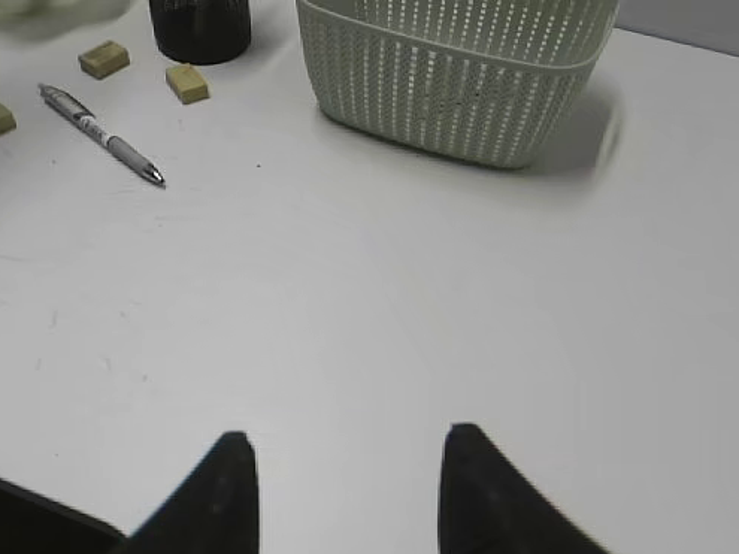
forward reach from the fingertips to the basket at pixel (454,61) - 37.8 centimeters
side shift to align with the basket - right 7.0 centimeters
